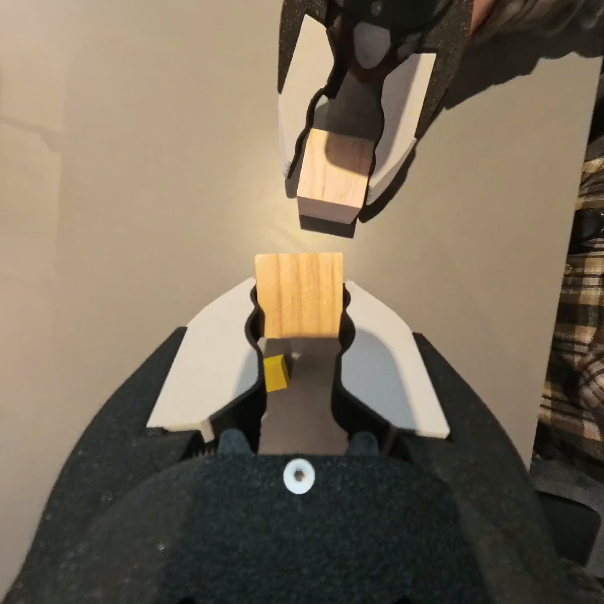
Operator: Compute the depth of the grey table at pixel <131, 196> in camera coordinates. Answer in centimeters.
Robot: 24.7 centimeters
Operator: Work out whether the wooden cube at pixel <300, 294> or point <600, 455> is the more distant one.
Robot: point <600, 455>
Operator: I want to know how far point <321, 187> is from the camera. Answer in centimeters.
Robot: 19.2 centimeters
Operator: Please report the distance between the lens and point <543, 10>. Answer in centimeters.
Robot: 19.3 centimeters
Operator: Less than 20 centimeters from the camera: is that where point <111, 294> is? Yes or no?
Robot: no
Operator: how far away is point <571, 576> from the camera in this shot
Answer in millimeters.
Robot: 237 millimeters
